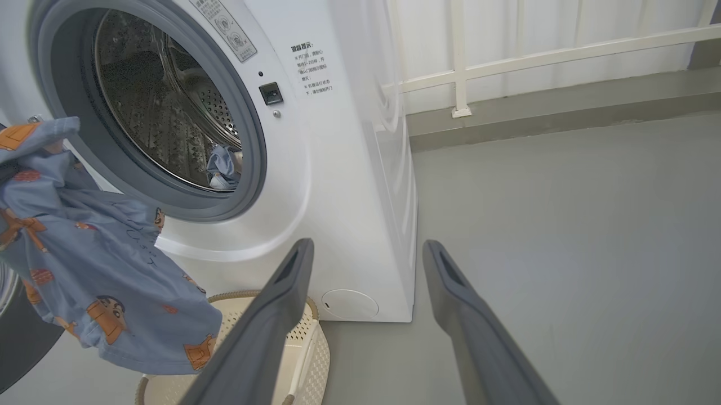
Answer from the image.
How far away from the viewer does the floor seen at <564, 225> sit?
559 millimetres

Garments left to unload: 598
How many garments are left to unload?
There are 598 garments left to unload.

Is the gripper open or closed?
The gripper is open.

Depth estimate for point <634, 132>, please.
734 millimetres

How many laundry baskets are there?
There is one laundry basket.

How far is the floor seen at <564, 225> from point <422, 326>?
364 millimetres

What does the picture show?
A gripper faces an open white front-loading washing machine, with a blue patterned cloth hanging in front of it above a cream basket on a grey floor.

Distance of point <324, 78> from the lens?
256 millimetres

